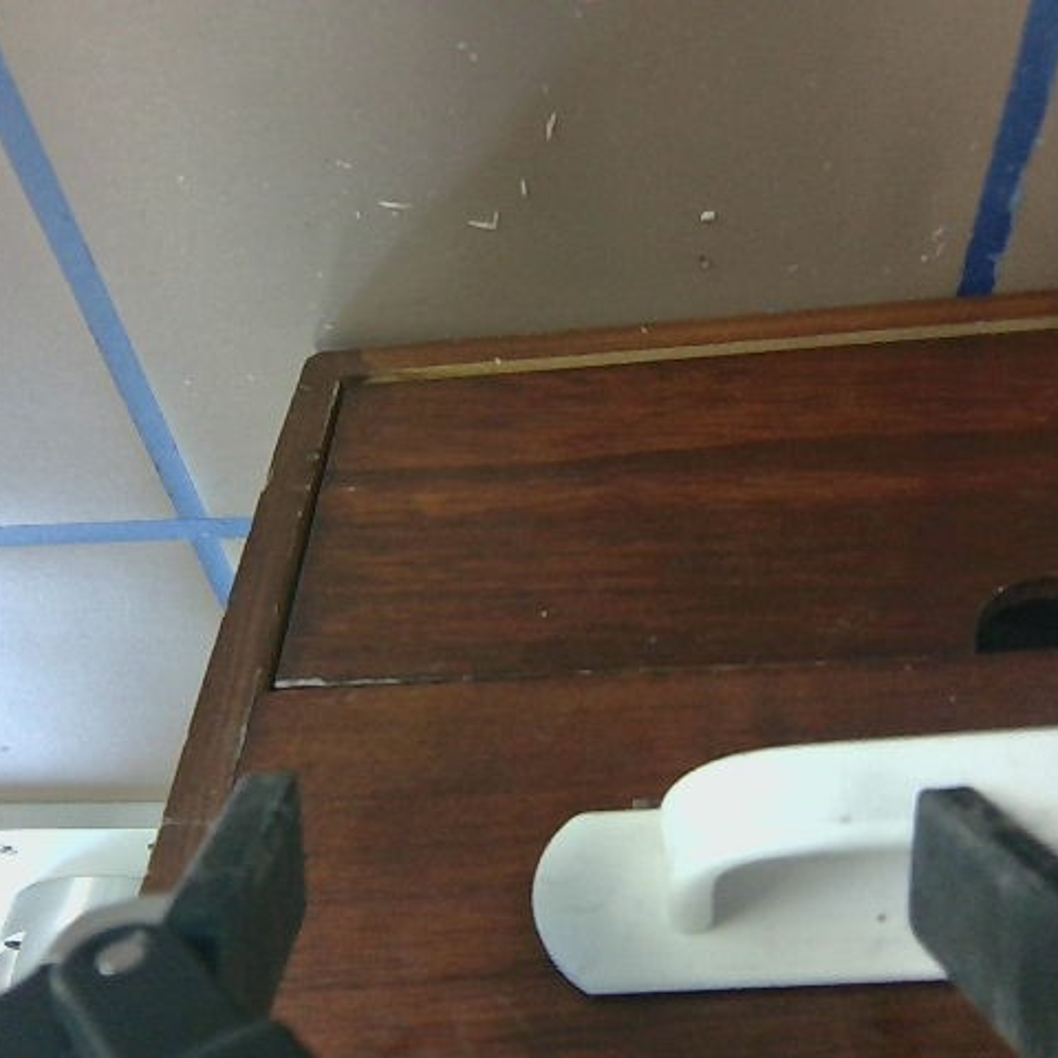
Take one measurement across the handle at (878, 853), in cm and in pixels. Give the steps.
True size: about 3.8 cm
Opposite edges: (870, 741), (888, 981)
Size in pixels = sqrt((888 - 870)^2 + (981 - 741)^2) = 241 px
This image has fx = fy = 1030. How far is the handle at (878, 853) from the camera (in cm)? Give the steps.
Distance from the camera = focal length * true size / size in pixels = 1030 * 3.8 / 241 = 16.2 cm
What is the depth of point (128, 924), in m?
0.10
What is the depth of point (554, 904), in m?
0.17
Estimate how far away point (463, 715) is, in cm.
20.2
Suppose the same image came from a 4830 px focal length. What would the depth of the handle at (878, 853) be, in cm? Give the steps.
Distance from the camera = focal length * true size / size in pixels = 4830 * 3.8 / 241 = 76.2 cm
